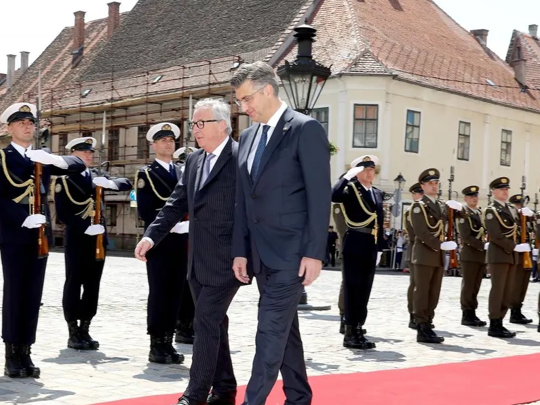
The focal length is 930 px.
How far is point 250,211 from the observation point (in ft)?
17.2

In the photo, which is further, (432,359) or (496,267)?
(496,267)

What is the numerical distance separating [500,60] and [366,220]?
3803cm

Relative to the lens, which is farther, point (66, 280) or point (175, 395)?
point (66, 280)

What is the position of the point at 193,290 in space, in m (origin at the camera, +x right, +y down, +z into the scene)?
(-0.49, 0.57, 5.92)

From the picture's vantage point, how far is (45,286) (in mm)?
16768

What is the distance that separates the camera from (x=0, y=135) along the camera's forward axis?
170 ft

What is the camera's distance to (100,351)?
8.51 metres

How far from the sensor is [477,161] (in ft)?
129

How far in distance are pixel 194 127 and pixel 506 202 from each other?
7572 mm

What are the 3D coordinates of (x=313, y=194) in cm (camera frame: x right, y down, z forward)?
(24, -4, 510)

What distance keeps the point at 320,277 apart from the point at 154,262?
54.1 feet

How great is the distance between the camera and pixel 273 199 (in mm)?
5172

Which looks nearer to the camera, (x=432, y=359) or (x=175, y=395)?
(x=175, y=395)

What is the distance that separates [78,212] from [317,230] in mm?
4144

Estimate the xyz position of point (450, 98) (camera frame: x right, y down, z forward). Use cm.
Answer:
(729, -419, 3791)

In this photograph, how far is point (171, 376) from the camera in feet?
23.7

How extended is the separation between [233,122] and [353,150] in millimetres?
5868

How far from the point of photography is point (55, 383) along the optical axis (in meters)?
6.69

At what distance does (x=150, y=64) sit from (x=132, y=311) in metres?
33.2

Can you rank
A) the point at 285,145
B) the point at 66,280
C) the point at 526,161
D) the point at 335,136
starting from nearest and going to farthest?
the point at 285,145, the point at 66,280, the point at 335,136, the point at 526,161

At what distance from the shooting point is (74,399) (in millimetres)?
6113

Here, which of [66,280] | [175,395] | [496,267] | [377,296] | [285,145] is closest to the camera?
[285,145]
